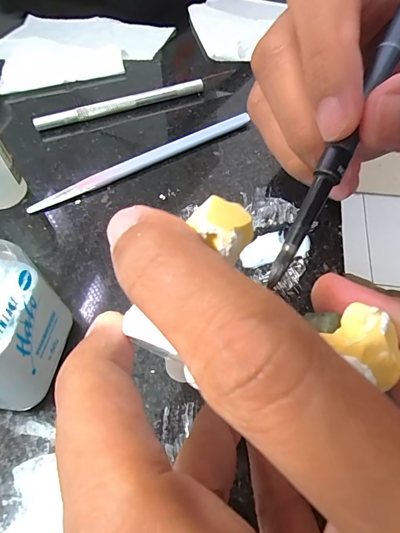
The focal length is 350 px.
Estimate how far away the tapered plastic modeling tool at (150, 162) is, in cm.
20.1
